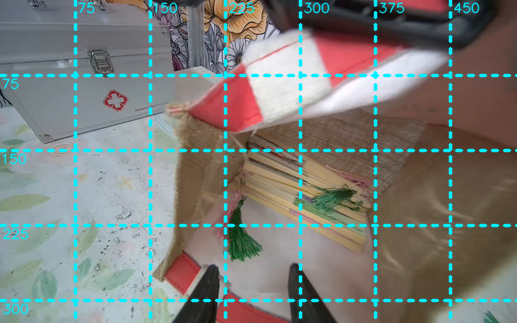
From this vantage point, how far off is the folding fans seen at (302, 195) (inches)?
The camera is 11.8 in from the folding fans seen at (302, 195).
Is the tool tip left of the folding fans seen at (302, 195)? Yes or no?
yes
